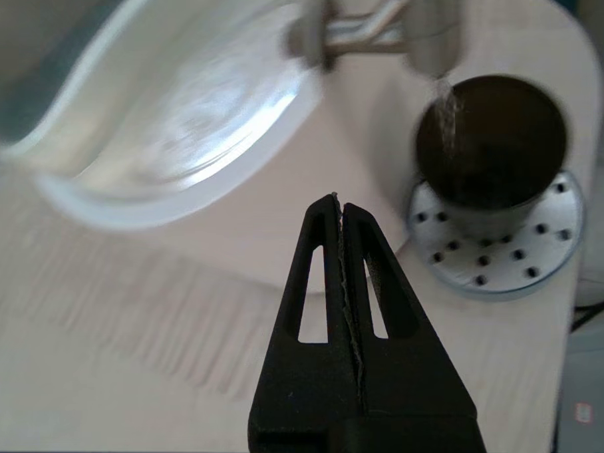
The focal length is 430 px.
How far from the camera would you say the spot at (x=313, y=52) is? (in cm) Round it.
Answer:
~18 cm
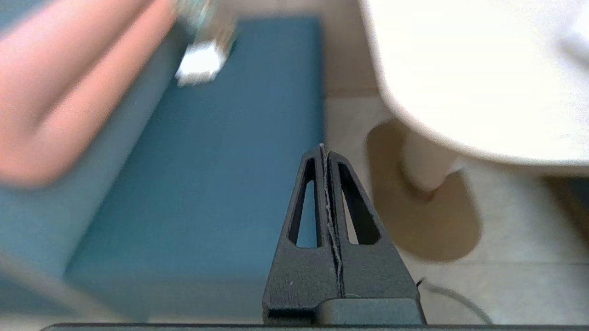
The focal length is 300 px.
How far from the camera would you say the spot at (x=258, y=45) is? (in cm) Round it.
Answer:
~110 cm
